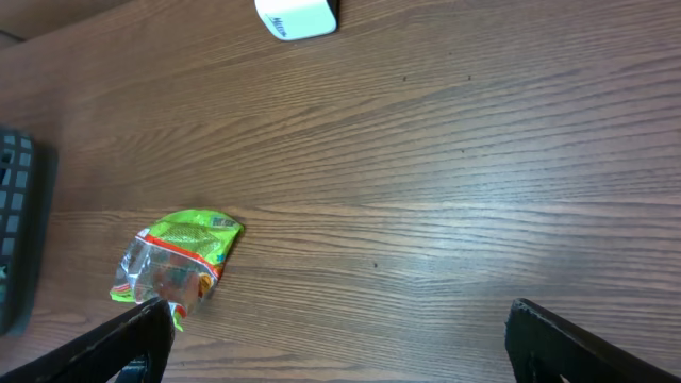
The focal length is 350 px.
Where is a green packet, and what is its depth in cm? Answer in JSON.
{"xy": [171, 265], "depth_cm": 39.8}
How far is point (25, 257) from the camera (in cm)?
57.5
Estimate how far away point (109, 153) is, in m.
0.563
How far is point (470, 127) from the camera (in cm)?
33.8
